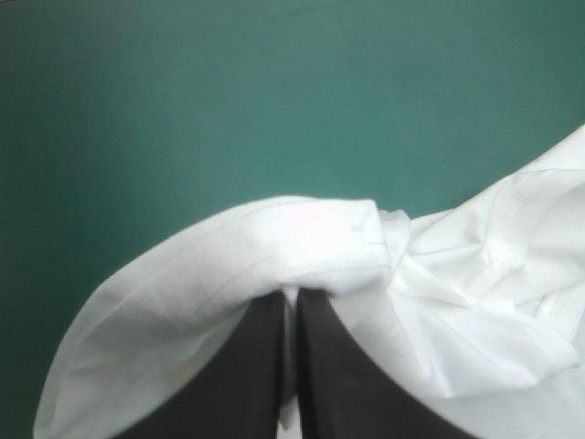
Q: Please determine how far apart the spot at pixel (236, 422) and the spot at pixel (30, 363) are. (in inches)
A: About 9.2in apart.
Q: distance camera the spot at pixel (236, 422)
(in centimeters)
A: It's 6.1cm away.
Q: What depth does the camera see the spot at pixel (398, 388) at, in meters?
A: Close to 0.073m.
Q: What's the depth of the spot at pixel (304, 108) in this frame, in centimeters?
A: Roughly 32.3cm from the viewpoint.
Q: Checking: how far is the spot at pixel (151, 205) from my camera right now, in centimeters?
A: I'd say 28.3cm.
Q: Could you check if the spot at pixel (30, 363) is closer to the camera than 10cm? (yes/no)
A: no
